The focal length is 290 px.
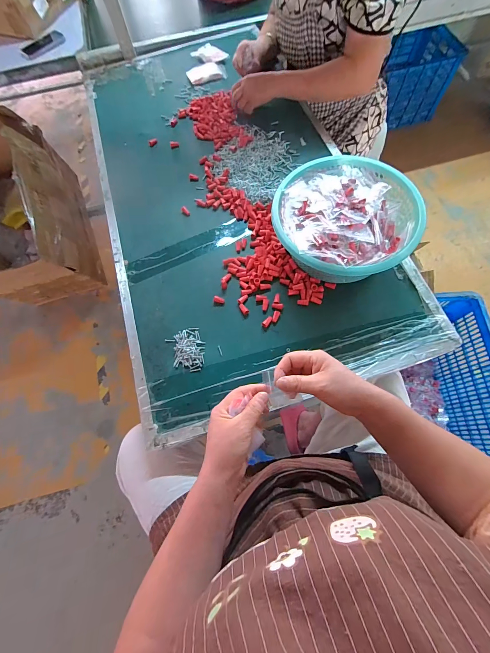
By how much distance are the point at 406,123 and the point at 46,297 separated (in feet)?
7.657

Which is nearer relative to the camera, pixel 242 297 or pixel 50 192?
pixel 242 297

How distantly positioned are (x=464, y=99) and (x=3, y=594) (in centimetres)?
310.1

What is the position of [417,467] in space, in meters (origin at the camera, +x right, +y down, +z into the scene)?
(0.208, 0.170, 0.346)

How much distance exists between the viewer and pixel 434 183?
5.895 ft

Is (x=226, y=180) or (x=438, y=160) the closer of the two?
(x=226, y=180)

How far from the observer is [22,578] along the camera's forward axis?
1025mm

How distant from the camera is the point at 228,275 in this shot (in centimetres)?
61.0

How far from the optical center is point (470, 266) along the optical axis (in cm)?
142.5

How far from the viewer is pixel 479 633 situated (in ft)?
0.528

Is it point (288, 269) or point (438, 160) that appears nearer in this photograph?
point (288, 269)

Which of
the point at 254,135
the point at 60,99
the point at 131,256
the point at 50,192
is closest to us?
the point at 131,256

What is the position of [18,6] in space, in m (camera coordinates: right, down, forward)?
(-0.754, -1.067, 0.956)

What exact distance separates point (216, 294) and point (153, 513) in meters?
0.418

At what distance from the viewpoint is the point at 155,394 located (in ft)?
1.744

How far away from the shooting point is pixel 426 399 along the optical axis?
1206mm

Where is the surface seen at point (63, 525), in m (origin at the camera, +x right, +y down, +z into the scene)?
(-0.695, 0.763, 1.099)

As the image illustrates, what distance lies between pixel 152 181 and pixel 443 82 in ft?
6.228

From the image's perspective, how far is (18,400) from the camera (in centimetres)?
131.5

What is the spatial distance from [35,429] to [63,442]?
14.7 centimetres

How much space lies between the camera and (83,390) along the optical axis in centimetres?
129.8

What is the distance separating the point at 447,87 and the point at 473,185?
0.579m

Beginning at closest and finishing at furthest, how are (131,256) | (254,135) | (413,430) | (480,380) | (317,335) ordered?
(413,430) → (317,335) → (131,256) → (254,135) → (480,380)
